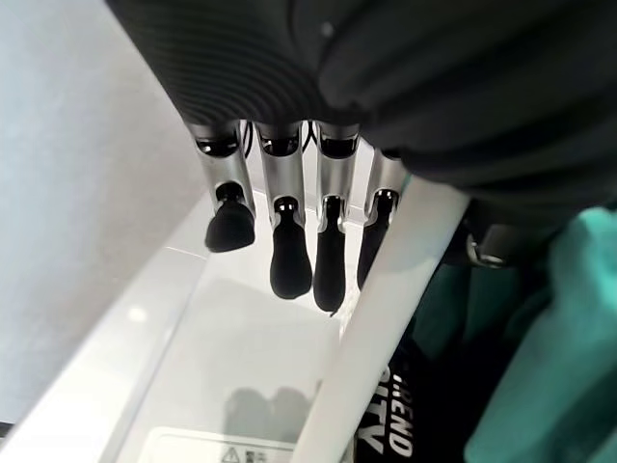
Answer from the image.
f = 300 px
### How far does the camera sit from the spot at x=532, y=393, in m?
The spot at x=532, y=393 sits about 0.10 metres away.

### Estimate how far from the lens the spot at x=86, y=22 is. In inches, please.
Depth: 15 inches.

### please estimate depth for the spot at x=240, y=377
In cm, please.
Estimated at 20 centimetres.

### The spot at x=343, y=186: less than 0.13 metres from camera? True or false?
false

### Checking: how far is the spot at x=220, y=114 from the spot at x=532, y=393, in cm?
I get 13 centimetres.

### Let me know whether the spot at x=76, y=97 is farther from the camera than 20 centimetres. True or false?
true

